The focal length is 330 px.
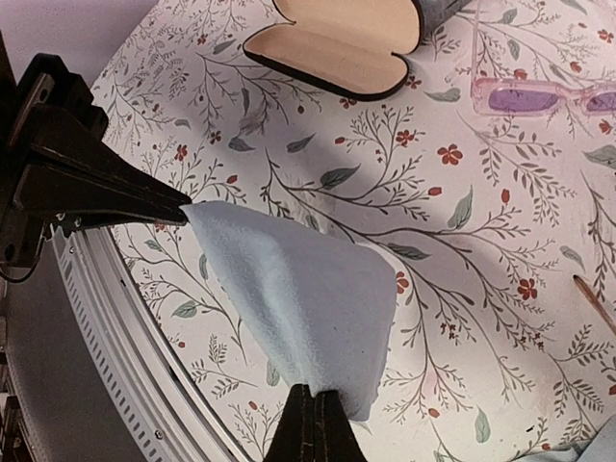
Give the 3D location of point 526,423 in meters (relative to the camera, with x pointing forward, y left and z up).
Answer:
(0.154, -0.140, -0.125)

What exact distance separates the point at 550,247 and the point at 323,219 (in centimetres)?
16.0

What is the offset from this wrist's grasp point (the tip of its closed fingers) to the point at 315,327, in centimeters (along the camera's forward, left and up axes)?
(0.1, 0.0, 2.3)

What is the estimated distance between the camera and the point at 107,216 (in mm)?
146

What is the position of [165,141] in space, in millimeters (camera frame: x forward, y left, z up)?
(333, 161, 97)

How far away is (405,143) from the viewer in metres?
0.225

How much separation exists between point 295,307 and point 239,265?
0.025 m

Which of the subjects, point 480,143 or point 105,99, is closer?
point 480,143

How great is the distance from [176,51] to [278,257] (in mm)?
400

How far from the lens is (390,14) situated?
0.665 feet

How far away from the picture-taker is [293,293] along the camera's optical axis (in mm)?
98

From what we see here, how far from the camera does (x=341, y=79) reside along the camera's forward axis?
244 mm

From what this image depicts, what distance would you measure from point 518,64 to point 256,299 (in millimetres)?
253

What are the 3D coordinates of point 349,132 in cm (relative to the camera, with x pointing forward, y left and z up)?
(24.5, -3.1, 7.4)

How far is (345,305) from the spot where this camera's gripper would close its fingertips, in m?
0.031

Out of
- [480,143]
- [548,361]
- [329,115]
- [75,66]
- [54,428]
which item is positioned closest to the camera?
[548,361]

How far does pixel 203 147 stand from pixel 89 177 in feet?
0.653

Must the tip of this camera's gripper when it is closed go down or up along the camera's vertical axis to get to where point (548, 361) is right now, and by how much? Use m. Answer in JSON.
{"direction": "down", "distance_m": 0.032}

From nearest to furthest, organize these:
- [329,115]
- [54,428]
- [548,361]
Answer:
[548,361], [329,115], [54,428]

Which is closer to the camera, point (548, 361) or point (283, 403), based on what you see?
point (548, 361)

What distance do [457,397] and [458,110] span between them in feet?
0.654

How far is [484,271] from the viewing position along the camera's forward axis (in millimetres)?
188

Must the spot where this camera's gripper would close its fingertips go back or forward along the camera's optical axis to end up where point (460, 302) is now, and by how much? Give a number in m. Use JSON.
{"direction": "forward", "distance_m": 0.097}

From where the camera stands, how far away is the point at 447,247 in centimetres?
20.1

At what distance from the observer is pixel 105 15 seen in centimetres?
45.2

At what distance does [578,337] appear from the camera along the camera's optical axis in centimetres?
15.3

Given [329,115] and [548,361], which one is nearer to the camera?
[548,361]
